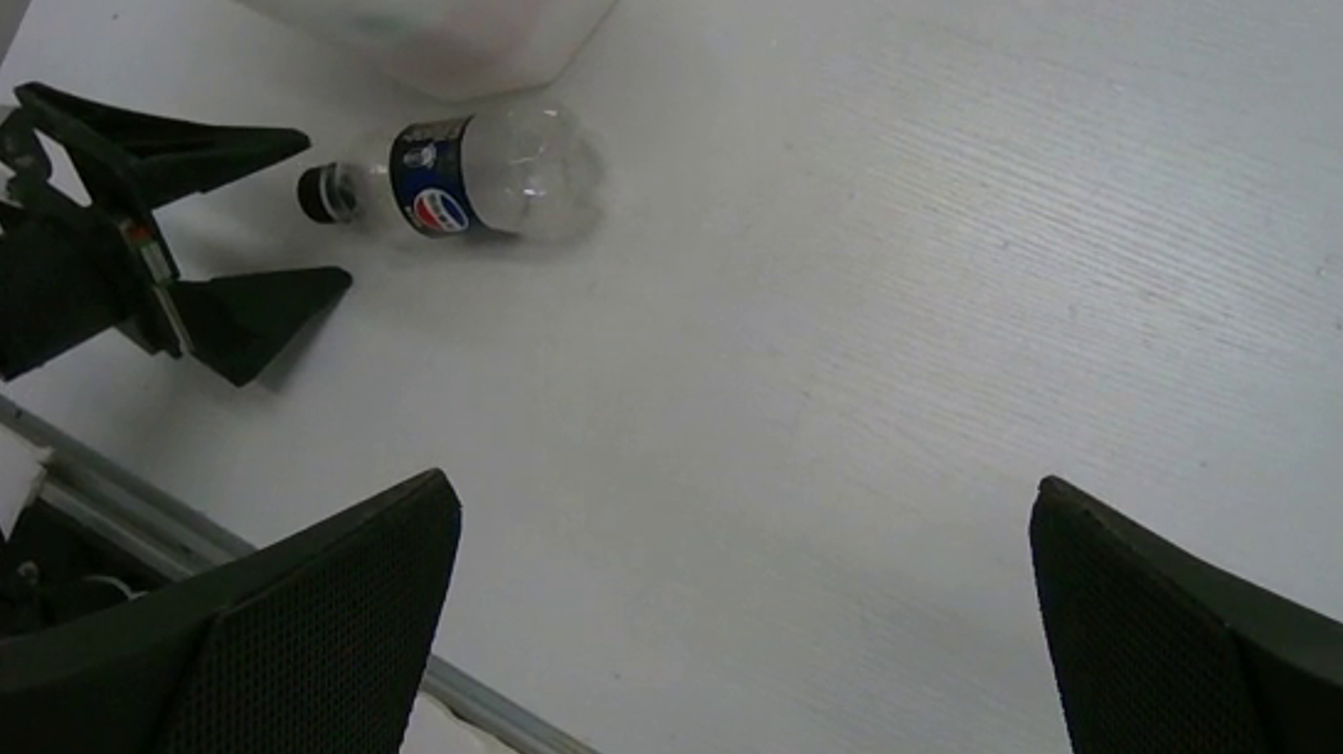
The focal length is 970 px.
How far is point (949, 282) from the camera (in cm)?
44.4
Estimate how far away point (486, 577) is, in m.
0.48
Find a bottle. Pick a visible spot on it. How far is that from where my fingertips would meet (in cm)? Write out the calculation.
Where the fingertips would meet: pixel (740, 494), depth ≈ 14.9 cm
Bottle: pixel (511, 168), depth ≈ 47.5 cm
Forward = object depth - fingertip depth = 47.5 - 14.9 = 32.6 cm
Right of the fingertips ≈ -12.7 cm
Down from the fingertips ≈ -12.4 cm
Straight-line distance = sqrt(forward^2 + right^2 + down^2) = sqrt(32.6^2 + (-12.7)^2 + (-12.4)^2) = 37.1 cm
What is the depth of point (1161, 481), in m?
0.41
